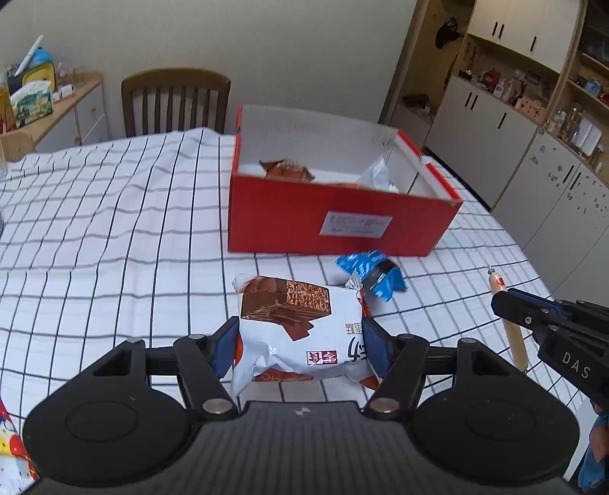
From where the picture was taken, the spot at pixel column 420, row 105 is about 245 centimeters away.
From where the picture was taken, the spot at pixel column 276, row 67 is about 95 centimeters away.
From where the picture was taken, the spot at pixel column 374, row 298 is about 31 centimeters away.
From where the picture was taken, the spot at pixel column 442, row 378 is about 25 centimeters away.
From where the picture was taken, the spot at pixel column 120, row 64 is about 72 centimeters away.
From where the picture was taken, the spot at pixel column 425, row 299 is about 33 centimeters away.
